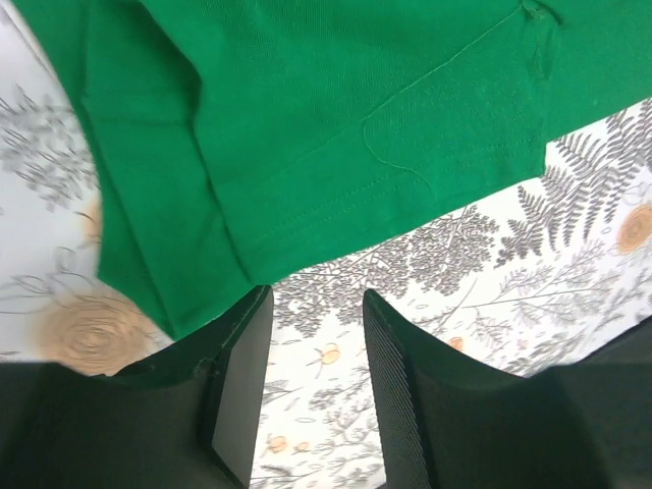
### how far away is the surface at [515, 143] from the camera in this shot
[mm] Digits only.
204

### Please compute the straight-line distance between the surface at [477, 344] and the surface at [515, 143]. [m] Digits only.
0.145

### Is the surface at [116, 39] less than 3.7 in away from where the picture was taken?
no

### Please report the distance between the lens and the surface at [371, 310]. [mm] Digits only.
123

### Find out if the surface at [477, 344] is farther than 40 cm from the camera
no

